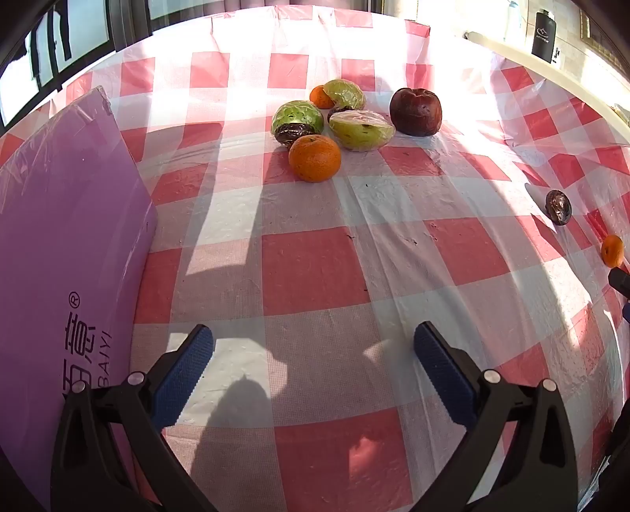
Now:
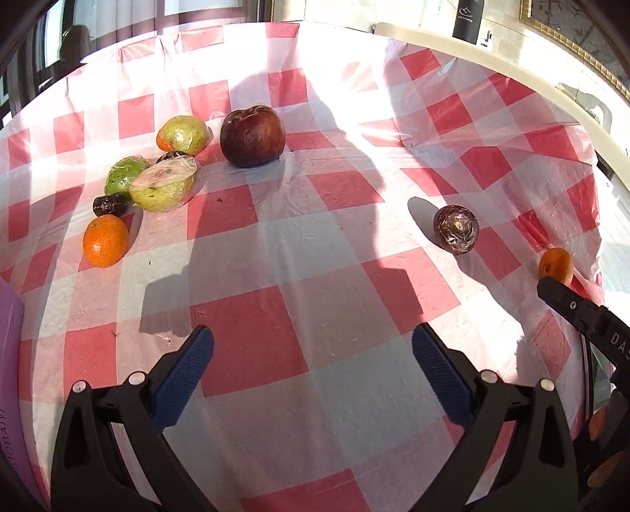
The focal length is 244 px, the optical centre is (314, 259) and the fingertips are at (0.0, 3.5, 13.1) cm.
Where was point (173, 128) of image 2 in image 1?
[340, 88]
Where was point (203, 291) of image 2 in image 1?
[428, 212]
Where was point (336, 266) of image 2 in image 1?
[502, 213]
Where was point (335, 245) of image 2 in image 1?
[496, 201]
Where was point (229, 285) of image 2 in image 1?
[446, 211]
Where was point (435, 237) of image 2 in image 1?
[546, 211]
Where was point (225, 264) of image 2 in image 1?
[436, 197]
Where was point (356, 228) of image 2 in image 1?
[503, 193]
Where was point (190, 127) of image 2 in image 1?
[355, 91]
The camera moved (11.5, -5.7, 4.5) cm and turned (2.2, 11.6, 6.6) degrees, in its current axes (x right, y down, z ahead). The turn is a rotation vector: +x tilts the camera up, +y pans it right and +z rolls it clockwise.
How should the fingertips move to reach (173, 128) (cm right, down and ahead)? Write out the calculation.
Match in image 1: (340, 88)
Lens distortion: too large to triangulate
Depth by eye ≈ 21.3 cm
Right of the camera ≈ -15.9 cm
Down from the camera ≈ -14.8 cm
From the fingertips = (right, down, depth) - fingertips = (-15.9, -14.8, 21.3) - (0.0, 3.5, 13.1) = (-15.9, -18.3, 8.2) cm
Between the fingers? no
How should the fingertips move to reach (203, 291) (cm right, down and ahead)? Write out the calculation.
Match in image 1: (428, 212)
Lens distortion: too large to triangulate
Depth by eye ≈ 13.8 cm
Right of the camera ≈ -6.8 cm
Down from the camera ≈ 2.0 cm
From the fingertips = (right, down, depth) - fingertips = (-6.8, 2.0, 13.8) - (0.0, 3.5, 13.1) = (-6.8, -1.5, 0.7) cm
Between the fingers? no
